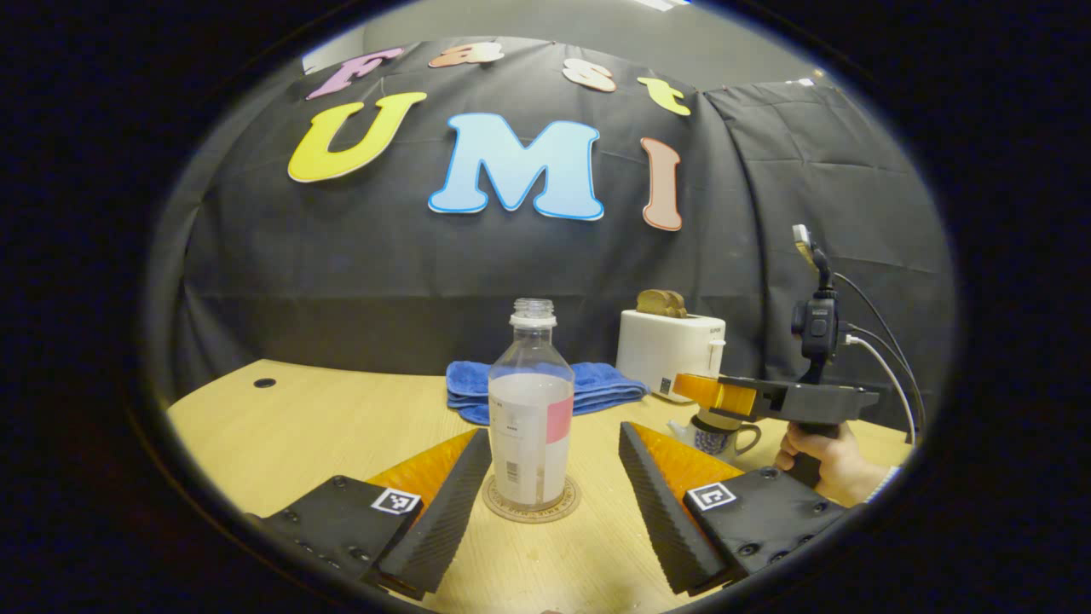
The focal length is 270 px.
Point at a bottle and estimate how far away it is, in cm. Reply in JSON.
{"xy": [532, 378], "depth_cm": 16.5}
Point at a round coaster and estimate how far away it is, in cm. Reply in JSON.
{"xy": [555, 512], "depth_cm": 18.2}
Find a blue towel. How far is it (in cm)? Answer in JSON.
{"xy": [603, 389], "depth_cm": 44.3}
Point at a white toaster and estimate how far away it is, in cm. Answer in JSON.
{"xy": [668, 346], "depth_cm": 45.6}
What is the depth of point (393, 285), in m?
0.495
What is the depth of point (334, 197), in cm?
44.0
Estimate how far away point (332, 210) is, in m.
0.444
